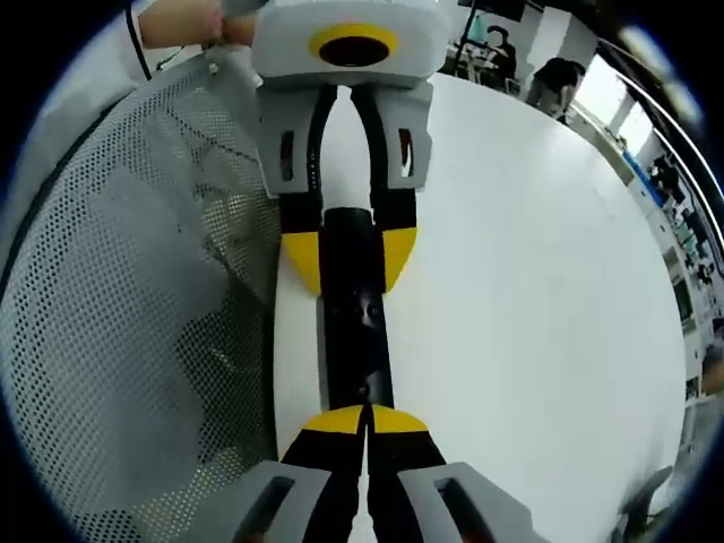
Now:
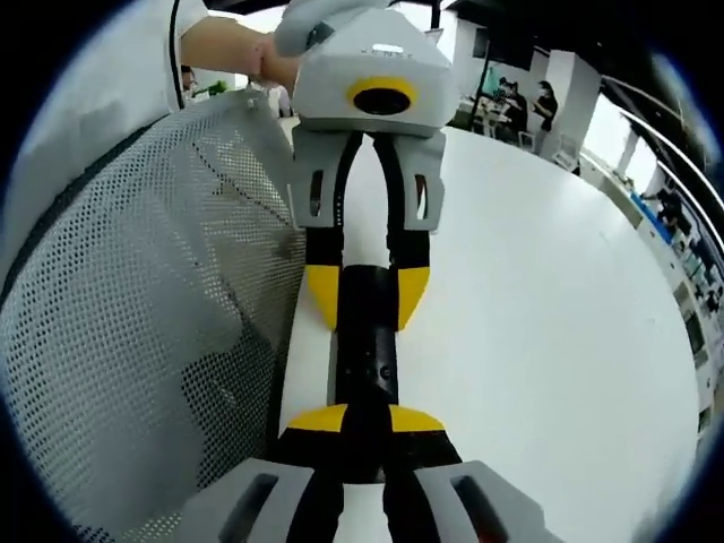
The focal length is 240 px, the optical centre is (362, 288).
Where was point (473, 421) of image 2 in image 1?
[464, 381]
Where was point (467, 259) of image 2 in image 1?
[455, 212]
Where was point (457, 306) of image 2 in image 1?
[445, 262]
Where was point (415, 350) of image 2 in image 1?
[404, 310]
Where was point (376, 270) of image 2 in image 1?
[359, 229]
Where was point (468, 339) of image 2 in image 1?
[458, 297]
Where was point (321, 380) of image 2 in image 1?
[311, 349]
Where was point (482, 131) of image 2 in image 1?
[467, 76]
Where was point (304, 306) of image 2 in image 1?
[286, 271]
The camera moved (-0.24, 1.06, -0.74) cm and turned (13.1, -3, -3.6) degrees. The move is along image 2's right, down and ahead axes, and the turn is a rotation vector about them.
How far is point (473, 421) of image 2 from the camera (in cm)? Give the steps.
Same point in image 1: (464, 381)
Lens distortion: too large to triangulate
Estimated depth ≈ 13.2 cm
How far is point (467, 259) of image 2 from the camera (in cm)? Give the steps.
Same point in image 1: (455, 212)
Lens distortion: too large to triangulate
Estimated depth ≈ 22.1 cm
